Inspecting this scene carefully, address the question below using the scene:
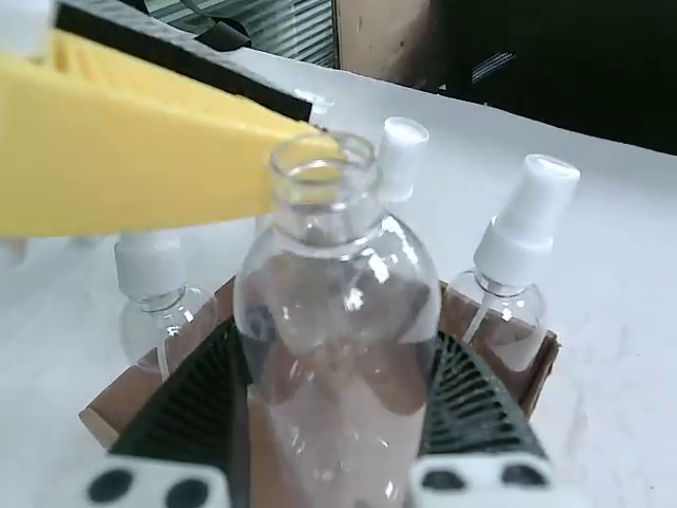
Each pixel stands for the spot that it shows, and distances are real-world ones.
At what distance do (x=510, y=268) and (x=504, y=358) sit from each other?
0.149 ft

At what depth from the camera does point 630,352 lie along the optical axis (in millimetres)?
276

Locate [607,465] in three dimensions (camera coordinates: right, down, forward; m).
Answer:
(0.125, 0.102, 0.231)

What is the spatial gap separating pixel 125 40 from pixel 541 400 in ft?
0.820

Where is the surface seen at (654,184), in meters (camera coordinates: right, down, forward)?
(0.246, -0.056, 0.387)

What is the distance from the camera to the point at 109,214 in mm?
66

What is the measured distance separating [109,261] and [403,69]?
1.041 m

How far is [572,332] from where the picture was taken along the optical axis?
0.941 feet

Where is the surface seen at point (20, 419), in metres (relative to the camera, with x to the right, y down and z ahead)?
(-0.173, 0.087, 0.250)

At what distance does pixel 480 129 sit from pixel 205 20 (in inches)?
16.02

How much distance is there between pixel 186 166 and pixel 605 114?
0.522 metres

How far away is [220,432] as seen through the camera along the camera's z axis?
8.9 centimetres

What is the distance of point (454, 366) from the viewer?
0.106 metres

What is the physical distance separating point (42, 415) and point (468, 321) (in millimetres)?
227

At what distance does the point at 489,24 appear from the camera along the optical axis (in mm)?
522

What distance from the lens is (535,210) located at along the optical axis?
15.2cm

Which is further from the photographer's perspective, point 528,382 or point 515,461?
point 528,382

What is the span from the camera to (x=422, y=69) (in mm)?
1287

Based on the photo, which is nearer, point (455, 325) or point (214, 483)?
point (214, 483)

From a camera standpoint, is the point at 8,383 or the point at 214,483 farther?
the point at 8,383

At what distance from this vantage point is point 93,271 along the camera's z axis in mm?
327

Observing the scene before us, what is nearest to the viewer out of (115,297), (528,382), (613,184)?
(528,382)

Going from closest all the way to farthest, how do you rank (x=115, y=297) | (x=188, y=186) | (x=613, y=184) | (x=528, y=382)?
1. (x=188, y=186)
2. (x=528, y=382)
3. (x=115, y=297)
4. (x=613, y=184)
